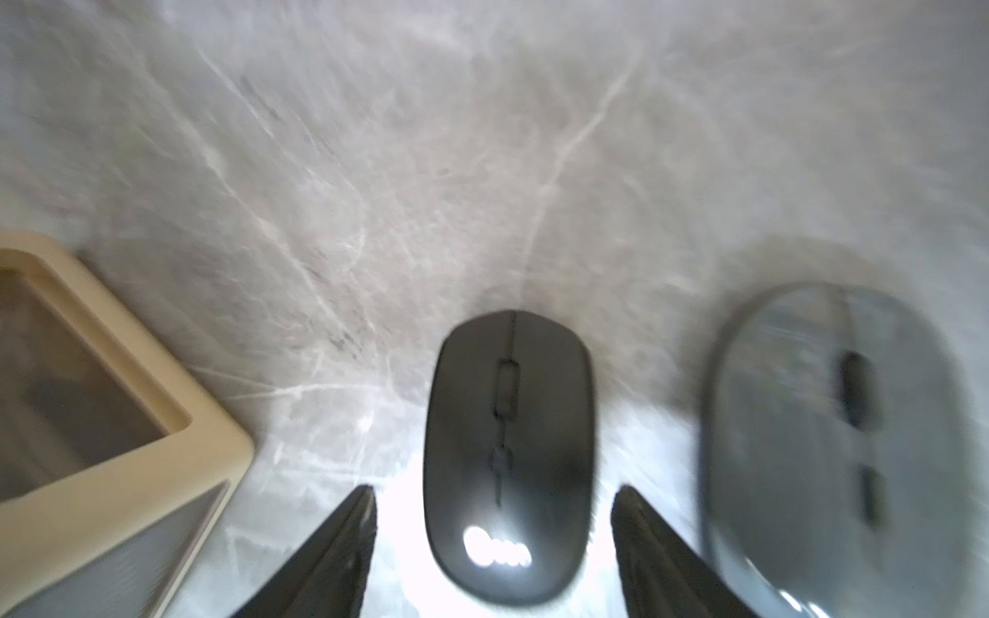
Q1. The gripper needs to line up with the glossier silver mouse located at [835, 454]; what side-to-side move does that take in cm?
A1. right: 8.6

Q2. Estimate the sideways and vertical offset of the matte grey mouse located at [508, 454] from the gripper's line of sight. Report lengths in cm.
A2. right: 0.4, then up: 0.1

Q3. If the hand keeps moving straight where it points, how far until the fingertips are level with the matte grey mouse located at [508, 454] in cm? Leave out the unit.
A3. 1.5

